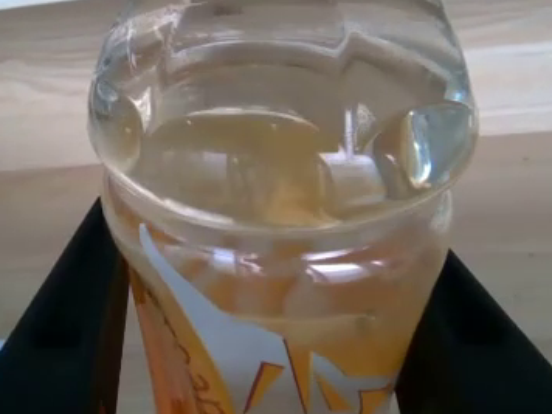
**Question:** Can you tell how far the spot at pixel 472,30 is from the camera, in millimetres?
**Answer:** 382

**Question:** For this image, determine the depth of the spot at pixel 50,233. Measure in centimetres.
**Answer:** 37.0

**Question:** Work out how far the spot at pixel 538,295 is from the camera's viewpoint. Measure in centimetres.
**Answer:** 28.0

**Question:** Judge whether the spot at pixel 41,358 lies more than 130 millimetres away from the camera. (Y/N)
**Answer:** N

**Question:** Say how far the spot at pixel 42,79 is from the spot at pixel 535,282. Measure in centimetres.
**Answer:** 38.8

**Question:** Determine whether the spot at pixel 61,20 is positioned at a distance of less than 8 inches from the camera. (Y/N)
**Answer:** N

